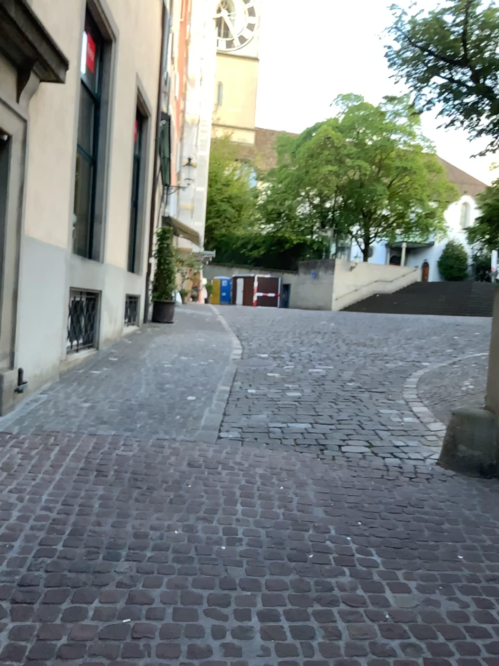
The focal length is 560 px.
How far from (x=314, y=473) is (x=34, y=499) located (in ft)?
6.10

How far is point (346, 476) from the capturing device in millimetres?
3920

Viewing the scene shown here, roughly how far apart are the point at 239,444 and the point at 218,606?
2.21 metres

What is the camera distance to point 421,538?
3014mm

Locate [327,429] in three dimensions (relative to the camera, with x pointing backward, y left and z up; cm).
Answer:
(-487, -69, -91)

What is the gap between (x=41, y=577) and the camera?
2.43 m

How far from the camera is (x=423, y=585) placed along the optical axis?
255cm

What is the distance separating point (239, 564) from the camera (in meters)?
2.64

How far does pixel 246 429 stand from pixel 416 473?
4.89 feet

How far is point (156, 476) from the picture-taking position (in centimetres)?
367

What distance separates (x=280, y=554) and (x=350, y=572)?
1.16 feet

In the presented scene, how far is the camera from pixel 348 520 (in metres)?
3.20

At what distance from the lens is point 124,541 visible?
2.79 m

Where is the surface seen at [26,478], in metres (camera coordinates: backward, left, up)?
(-3.48, 1.39, -0.96)

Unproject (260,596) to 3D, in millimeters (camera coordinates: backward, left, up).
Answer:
(-2389, -49, -1160)

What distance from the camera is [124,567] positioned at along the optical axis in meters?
2.55
